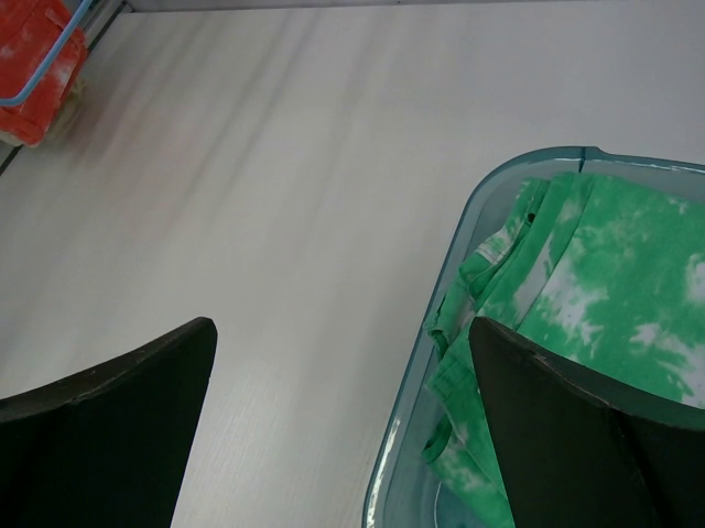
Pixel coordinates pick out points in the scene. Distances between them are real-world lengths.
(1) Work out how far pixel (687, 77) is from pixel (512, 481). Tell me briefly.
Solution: Straight line: 50.5cm.
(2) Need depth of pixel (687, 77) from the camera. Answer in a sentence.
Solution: The camera is 43.4cm from pixel (687, 77).
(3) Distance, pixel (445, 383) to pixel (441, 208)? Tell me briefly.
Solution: Straight line: 20.7cm.
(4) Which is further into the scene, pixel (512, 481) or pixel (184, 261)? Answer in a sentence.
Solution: Pixel (184, 261) is farther.
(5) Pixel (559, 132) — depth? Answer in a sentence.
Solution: It's roughly 44.8cm from the lens.
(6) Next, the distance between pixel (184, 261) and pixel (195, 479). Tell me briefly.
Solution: 24.2cm or so.
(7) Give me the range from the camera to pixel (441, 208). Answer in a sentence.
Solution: I'd say 44.9cm.
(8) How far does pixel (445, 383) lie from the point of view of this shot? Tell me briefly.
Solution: Depth: 30.0cm.
